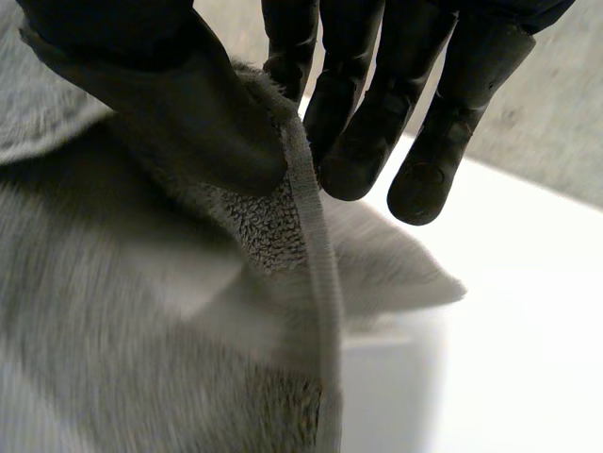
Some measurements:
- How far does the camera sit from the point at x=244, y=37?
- Roughly 72.8 centimeters.
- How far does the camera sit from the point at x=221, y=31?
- Roughly 75.4 centimeters.
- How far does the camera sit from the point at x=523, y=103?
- Roughly 50.2 centimeters.
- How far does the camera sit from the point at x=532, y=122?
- Roughly 50.2 centimeters.
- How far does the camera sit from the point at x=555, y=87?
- Roughly 47.8 centimeters.
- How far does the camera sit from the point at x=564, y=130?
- Roughly 48.5 centimeters.
